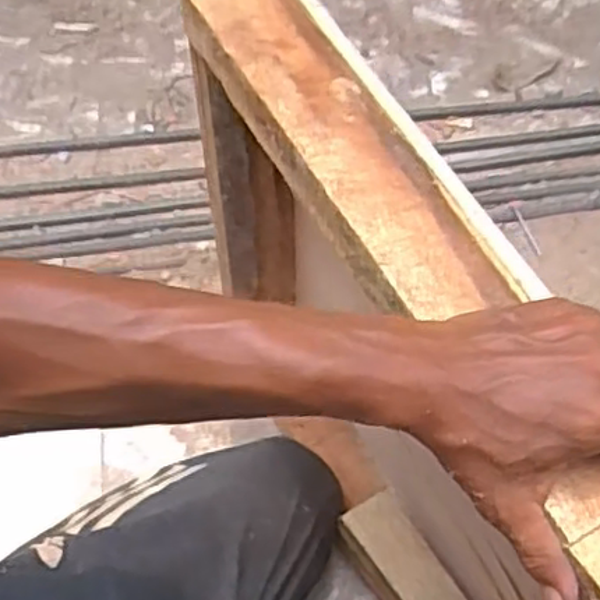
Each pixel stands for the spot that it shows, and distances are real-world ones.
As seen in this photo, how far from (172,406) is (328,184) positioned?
159mm

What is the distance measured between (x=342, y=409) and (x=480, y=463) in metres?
0.064

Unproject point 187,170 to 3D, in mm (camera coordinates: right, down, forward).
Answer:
(-126, -144, 1021)

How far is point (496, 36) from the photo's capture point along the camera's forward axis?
3.731 feet

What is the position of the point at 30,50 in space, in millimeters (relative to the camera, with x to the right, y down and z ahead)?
(-350, -319, 1206)

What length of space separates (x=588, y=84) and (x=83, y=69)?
64.0 centimetres

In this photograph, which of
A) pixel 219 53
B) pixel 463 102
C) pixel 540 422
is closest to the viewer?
pixel 540 422

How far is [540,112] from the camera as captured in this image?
1.061m

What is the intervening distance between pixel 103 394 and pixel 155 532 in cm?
24.6

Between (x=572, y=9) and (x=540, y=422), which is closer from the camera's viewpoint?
(x=540, y=422)

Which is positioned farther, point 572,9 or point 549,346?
point 572,9

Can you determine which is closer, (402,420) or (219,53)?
(402,420)

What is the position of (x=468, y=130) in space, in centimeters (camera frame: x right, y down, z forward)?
(20.6, -20.1, 104.7)

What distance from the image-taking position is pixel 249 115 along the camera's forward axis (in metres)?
0.524

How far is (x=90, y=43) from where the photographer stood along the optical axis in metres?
1.191

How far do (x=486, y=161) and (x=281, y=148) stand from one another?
575 mm

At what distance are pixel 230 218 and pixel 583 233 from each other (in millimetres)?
433

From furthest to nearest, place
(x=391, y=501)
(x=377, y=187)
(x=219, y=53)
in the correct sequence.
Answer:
1. (x=391, y=501)
2. (x=219, y=53)
3. (x=377, y=187)

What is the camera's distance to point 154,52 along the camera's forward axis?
3.816 feet

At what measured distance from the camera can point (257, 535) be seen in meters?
0.614

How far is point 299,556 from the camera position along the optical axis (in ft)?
2.128

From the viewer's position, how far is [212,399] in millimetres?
364

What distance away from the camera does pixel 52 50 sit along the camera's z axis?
1197 millimetres
